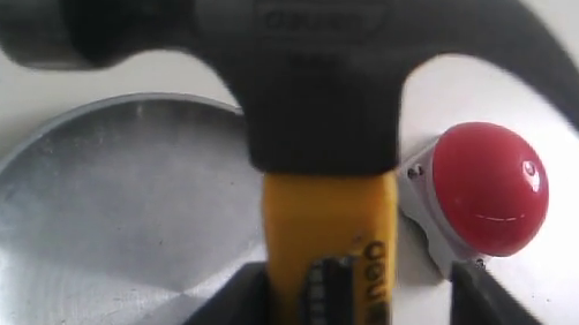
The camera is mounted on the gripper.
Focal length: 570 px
[INFO] true width of the red button: 0.070 metres
